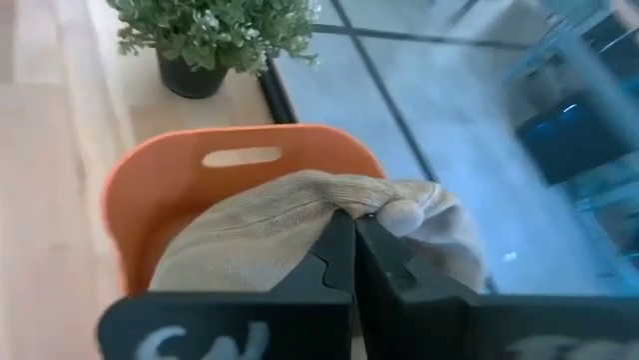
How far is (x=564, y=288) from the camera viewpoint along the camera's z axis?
1.892m

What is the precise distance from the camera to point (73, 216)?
25.7cm

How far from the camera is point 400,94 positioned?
6.826 ft

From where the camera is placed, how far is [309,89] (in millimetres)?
1755

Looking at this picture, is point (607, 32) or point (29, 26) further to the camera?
point (607, 32)

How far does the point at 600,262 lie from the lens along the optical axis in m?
2.181

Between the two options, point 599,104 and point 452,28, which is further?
point 452,28

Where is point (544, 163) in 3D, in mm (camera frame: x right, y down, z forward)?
(1624, -123, 2314)

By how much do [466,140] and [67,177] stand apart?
7.342ft

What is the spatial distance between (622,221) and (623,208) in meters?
0.094

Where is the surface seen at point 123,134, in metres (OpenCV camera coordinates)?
(-0.185, -0.044, 0.305)

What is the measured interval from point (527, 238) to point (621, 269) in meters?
0.856

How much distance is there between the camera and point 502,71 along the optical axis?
9.480ft

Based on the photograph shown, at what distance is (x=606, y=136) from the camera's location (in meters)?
2.015

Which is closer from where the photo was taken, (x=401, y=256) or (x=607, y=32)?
(x=401, y=256)

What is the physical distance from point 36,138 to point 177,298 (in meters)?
0.328

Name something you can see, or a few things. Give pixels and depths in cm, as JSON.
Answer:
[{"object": "tan hat", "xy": [299, 216], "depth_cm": 10.6}]

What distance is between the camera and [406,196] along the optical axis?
10.6 centimetres
